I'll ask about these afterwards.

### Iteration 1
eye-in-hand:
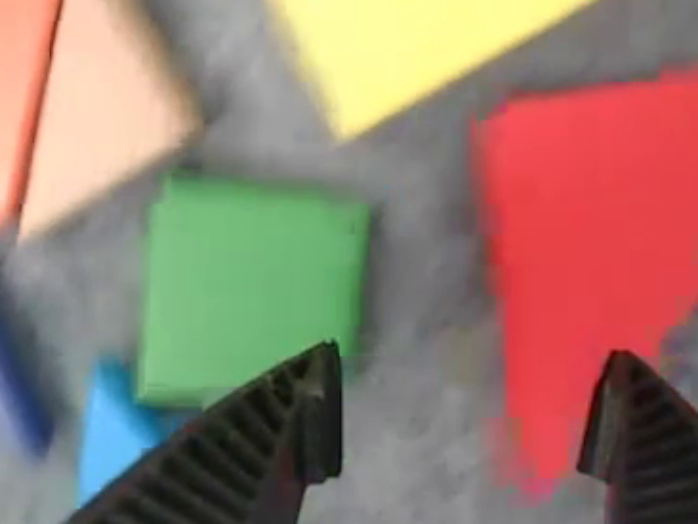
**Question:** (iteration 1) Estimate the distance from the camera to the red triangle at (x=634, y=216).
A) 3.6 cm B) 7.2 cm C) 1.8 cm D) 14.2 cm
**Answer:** D


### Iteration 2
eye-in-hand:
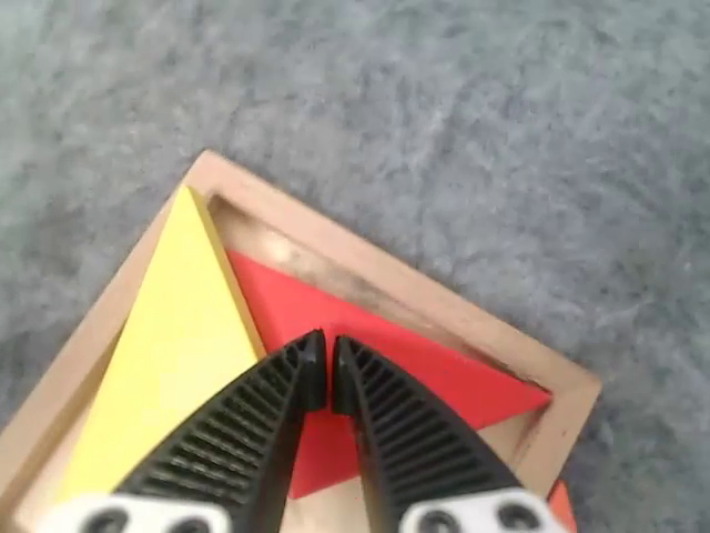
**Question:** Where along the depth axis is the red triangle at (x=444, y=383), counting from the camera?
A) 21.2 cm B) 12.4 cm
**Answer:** B


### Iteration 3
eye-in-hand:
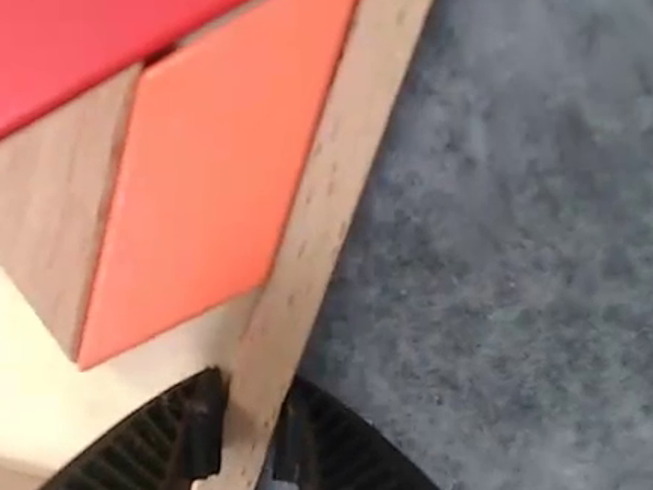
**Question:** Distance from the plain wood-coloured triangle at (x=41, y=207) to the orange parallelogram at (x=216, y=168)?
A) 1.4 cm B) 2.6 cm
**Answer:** B

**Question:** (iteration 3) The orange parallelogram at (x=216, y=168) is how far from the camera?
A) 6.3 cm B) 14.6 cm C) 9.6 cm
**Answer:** C

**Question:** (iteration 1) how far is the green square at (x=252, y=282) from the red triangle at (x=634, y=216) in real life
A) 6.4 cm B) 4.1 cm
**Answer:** A


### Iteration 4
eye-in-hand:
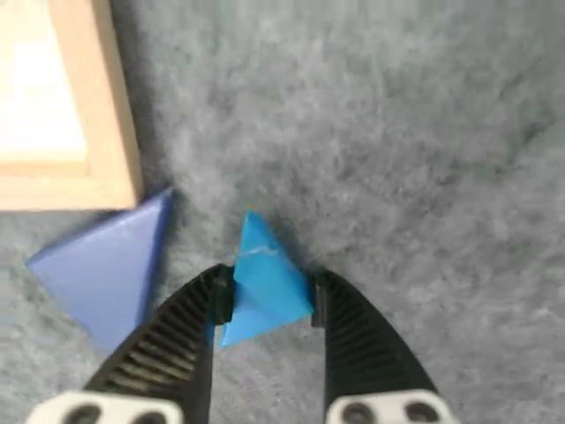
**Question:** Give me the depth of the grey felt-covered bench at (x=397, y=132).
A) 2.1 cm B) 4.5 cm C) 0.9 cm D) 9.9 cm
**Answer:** D

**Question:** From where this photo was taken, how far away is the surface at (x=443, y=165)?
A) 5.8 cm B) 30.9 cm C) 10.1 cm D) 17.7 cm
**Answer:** C

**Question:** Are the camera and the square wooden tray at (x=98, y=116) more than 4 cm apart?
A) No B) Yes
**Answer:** B

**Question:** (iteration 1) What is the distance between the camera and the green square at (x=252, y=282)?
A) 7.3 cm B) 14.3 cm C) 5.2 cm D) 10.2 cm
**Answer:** B

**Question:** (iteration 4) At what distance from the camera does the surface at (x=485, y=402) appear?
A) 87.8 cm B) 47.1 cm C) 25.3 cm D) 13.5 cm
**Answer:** D

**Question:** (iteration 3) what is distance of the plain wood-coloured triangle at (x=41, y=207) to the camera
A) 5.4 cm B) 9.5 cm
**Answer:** B

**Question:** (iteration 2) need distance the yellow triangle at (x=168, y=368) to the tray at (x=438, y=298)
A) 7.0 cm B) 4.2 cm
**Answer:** A

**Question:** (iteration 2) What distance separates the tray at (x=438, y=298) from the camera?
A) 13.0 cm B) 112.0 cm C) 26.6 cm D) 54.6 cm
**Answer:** A

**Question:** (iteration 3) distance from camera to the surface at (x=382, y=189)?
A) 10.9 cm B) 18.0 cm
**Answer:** A

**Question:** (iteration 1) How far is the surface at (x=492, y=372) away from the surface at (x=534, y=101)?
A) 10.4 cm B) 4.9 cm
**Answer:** B

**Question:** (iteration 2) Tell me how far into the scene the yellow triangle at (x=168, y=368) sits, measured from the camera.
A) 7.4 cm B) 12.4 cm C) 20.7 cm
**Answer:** B

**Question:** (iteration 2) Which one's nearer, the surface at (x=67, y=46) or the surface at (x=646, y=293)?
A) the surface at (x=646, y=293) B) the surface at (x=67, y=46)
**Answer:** A

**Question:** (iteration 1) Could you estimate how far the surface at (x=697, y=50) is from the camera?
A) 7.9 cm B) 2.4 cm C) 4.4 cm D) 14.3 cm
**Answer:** D

